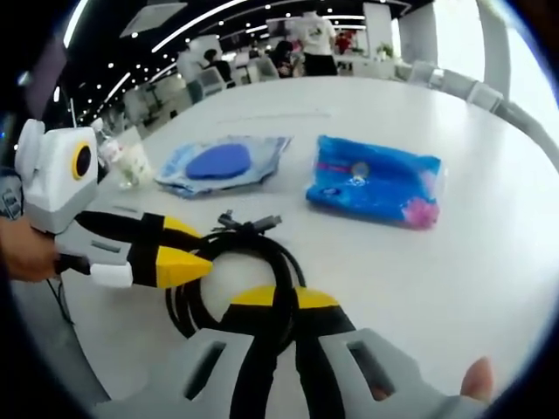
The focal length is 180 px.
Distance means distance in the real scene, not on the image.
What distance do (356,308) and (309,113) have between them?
0.362m

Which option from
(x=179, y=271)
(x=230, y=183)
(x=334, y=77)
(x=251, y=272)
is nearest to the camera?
(x=179, y=271)

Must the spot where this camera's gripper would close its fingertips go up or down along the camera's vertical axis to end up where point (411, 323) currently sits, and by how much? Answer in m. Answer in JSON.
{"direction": "down", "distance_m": 0.026}

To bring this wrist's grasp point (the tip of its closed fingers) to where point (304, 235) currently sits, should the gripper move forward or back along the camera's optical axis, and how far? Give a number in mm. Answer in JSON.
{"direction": "forward", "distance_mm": 29}

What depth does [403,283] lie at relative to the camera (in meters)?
0.108

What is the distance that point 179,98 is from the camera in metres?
3.800

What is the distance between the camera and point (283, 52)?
5.941 feet

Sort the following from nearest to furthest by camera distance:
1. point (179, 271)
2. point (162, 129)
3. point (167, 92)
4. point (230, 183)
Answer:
1. point (179, 271)
2. point (230, 183)
3. point (162, 129)
4. point (167, 92)

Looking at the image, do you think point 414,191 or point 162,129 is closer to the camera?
point 414,191

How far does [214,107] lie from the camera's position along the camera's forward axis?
0.603 m

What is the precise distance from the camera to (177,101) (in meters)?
3.841

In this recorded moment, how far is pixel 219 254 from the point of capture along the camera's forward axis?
157 mm

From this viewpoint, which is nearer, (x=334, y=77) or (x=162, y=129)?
(x=162, y=129)

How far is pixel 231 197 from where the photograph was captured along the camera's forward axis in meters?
0.207

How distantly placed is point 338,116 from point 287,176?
20.6 cm

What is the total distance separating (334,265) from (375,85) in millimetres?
727

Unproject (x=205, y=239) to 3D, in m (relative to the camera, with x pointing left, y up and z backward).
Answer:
(0.070, -0.031, -0.156)

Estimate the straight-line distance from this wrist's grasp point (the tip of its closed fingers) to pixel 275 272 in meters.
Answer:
0.019

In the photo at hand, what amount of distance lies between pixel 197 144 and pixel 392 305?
0.356 m

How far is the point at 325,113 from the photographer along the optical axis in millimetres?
343

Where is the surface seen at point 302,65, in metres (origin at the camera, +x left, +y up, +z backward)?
(-0.266, 1.939, -2.003)

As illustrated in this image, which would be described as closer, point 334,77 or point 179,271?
point 179,271

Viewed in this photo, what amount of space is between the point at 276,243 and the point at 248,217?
0.157ft

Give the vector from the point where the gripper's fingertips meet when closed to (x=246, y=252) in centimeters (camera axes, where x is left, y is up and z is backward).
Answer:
(4.3, 1.5, -2.7)

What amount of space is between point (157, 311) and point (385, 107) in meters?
0.536

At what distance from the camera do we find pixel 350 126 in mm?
287

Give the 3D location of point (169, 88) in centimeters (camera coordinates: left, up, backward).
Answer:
(308.2, 317.0, -354.8)
